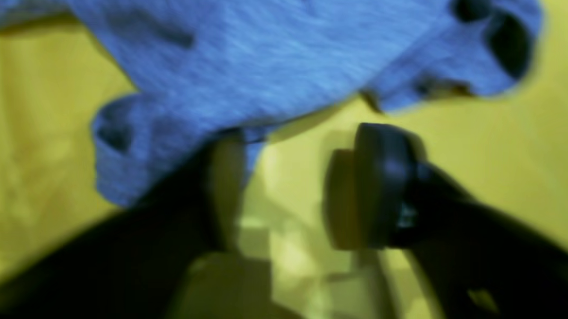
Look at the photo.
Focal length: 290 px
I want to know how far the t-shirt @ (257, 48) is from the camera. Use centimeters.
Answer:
About 12.3 cm.
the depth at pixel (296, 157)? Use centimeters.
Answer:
About 12.4 cm.
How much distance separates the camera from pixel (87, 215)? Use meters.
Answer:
About 0.113 m.
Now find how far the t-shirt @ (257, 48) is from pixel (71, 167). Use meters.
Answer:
About 0.086 m.
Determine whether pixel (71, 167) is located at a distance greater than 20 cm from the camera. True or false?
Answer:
False.
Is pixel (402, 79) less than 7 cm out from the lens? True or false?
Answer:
False.
